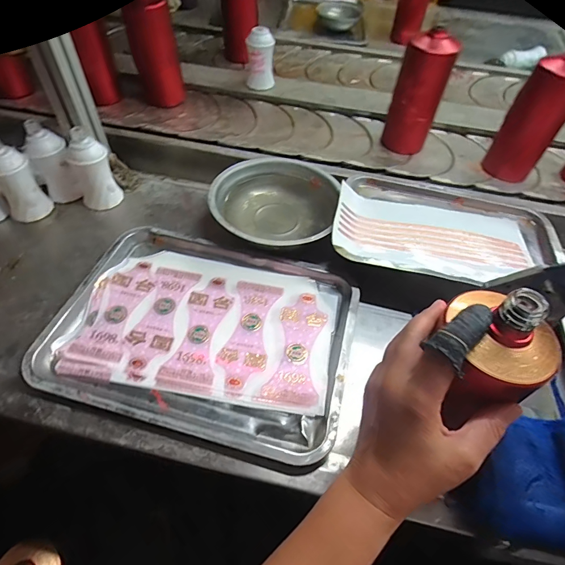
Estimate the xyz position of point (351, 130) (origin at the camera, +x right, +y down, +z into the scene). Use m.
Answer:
(0.138, -0.305, 0.748)

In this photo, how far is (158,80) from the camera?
28.90 inches

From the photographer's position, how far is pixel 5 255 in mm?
526

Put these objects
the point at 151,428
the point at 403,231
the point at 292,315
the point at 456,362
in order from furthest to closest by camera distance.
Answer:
the point at 403,231 → the point at 292,315 → the point at 151,428 → the point at 456,362

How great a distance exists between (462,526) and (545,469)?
97mm

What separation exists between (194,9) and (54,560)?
1375mm

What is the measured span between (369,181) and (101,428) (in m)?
0.495

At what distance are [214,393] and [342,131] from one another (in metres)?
0.581

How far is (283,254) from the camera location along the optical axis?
523 millimetres

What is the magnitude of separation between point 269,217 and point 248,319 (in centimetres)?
18.8

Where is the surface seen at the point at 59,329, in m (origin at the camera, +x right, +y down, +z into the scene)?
(-0.261, 0.055, 0.438)

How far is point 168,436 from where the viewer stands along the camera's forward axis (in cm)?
37.5

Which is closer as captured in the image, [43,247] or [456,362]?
[456,362]

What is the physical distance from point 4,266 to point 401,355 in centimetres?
53.0

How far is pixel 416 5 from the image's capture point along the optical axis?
1073 mm

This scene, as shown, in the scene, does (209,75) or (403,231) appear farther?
(209,75)

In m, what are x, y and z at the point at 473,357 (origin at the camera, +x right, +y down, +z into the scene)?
(0.133, 0.052, 0.260)

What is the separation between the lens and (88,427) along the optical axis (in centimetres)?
37.8

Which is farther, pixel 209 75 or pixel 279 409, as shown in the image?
pixel 209 75

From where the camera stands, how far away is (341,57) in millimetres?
948

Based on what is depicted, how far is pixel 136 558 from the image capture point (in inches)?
29.62

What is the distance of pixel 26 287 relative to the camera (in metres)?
0.493

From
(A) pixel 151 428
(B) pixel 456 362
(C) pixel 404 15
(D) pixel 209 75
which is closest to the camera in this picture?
(B) pixel 456 362
